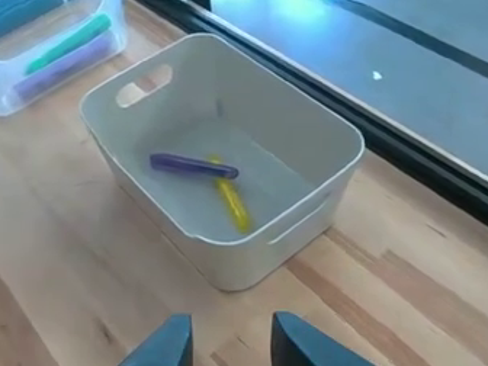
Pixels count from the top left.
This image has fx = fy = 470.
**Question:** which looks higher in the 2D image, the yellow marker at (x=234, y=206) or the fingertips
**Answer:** The yellow marker at (x=234, y=206).

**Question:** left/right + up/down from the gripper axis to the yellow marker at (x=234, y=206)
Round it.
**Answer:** Right by 2 cm / down by 5 cm.

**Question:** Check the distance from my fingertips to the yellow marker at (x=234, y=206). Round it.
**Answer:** Roughly 29 cm.

